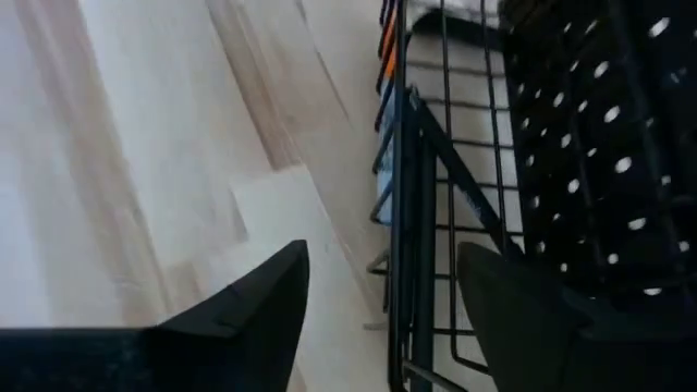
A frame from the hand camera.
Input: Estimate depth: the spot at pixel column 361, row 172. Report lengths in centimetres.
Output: 21.0
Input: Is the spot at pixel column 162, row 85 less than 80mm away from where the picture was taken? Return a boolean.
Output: false
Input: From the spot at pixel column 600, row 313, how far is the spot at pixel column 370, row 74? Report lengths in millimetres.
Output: 204
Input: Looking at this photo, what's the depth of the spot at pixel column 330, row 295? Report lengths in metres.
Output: 0.182
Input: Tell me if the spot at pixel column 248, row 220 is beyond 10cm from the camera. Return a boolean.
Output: true
